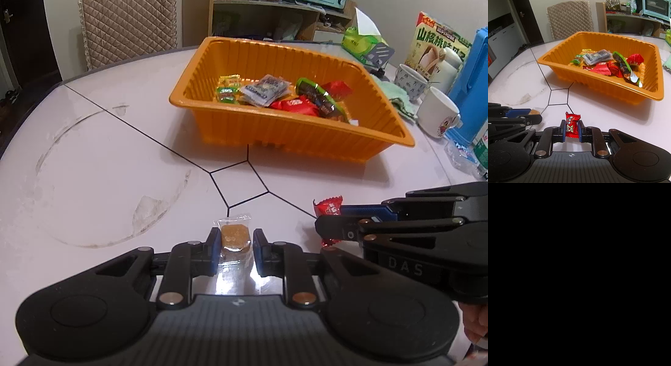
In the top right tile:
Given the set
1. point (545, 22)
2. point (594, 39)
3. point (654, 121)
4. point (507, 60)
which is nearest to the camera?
point (654, 121)

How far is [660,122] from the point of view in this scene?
0.162 meters

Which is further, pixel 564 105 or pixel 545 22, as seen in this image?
pixel 545 22

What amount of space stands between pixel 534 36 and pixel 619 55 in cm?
310.1

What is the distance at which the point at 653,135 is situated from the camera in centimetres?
15.0

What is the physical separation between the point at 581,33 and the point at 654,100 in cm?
30.9

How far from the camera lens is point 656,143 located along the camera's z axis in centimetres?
13.7

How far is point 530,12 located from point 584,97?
3.076 m

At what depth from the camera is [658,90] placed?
0.134m

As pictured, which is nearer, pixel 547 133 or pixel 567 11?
pixel 547 133

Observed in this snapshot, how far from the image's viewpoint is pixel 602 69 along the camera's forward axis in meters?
0.233

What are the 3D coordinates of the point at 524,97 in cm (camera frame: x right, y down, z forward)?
(-14.7, 1.6, 25.8)

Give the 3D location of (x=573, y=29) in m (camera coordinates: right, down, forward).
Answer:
(-0.050, -0.639, 0.941)

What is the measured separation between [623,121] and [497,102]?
0.361 meters

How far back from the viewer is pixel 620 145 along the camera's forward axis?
62mm

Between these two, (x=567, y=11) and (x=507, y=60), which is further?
(x=507, y=60)

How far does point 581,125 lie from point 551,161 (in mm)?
69

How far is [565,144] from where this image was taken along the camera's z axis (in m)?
0.168

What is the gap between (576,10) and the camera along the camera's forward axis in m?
0.800

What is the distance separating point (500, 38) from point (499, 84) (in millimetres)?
2277

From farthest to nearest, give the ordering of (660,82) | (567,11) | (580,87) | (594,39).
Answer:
(567,11) > (594,39) > (580,87) > (660,82)

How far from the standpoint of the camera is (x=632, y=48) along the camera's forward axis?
10.67 inches

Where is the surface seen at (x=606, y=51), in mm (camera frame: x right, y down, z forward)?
(86, -125, 303)
